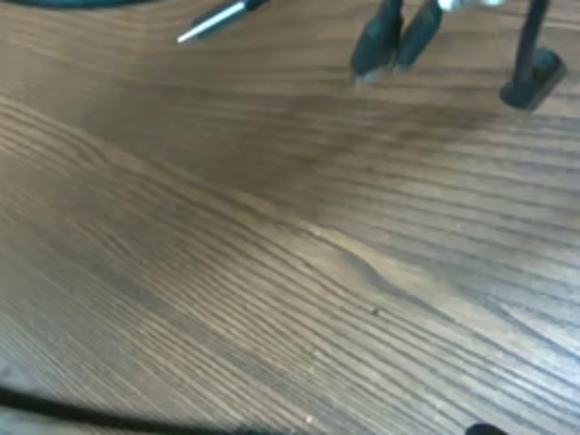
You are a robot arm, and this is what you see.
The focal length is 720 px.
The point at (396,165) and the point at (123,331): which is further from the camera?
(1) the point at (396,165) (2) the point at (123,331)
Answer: (2) the point at (123,331)
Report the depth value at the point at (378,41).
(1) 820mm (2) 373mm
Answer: (2) 373mm
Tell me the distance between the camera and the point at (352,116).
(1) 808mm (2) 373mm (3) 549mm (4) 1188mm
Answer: (2) 373mm
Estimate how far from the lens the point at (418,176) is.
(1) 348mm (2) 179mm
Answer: (1) 348mm
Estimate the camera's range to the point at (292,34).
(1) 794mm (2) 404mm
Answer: (2) 404mm
